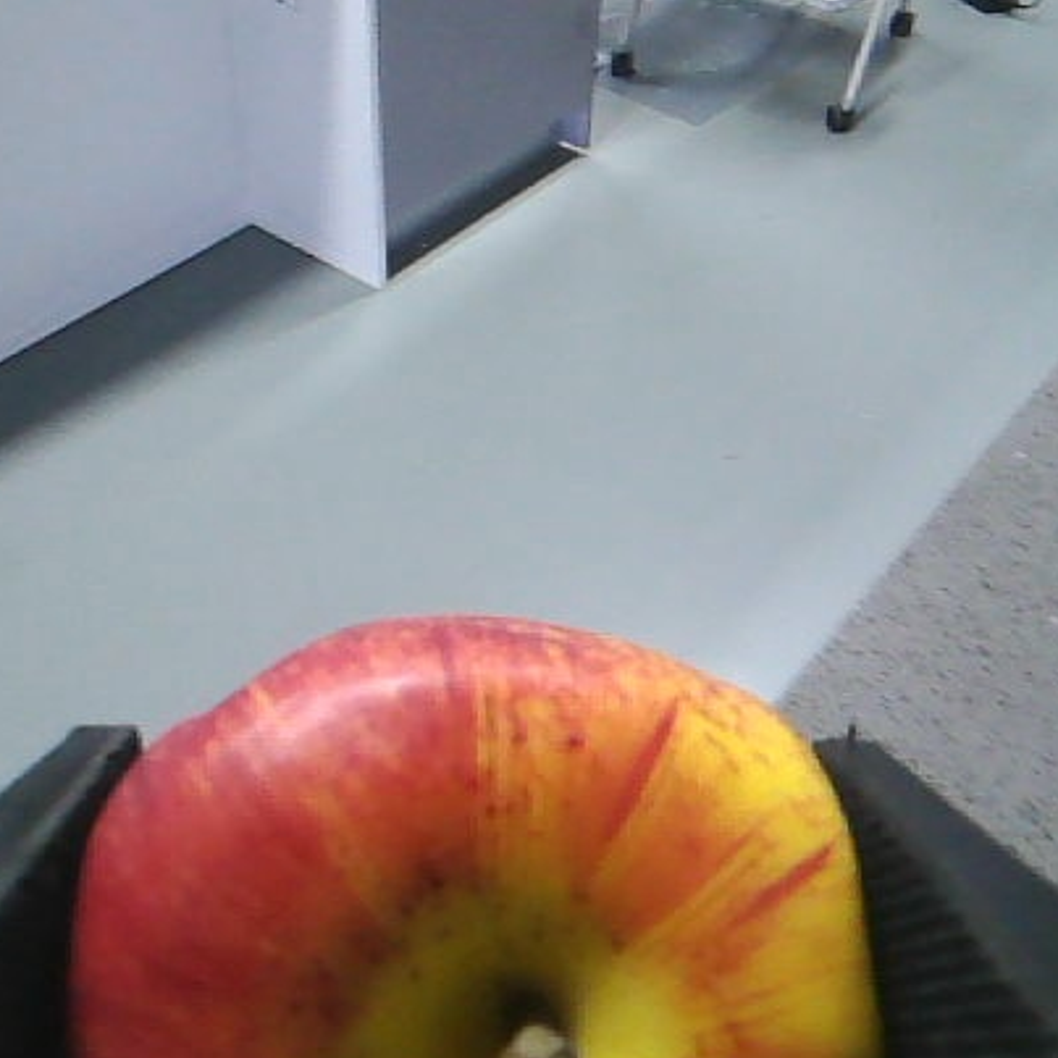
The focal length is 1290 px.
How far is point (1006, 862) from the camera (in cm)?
9.2
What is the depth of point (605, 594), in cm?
169.5
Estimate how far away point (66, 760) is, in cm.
10.8
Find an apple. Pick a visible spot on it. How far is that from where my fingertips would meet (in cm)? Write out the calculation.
Where the fingertips would meet: at (480, 824), depth ~ 12.0 cm
Apple: at (481, 896), depth ~ 9.2 cm
Forward = object depth - fingertip depth = 9.2 - 12.0 = -2.8 cm
Right of the fingertips ~ 0.0 cm
Down from the fingertips ~ -0.2 cm
Distance = sqrt(forward**2 + right**2 + down**2) = sqrt((-2.8)**2 + 0.0**2 + (-0.2)**2) = 2.8 cm
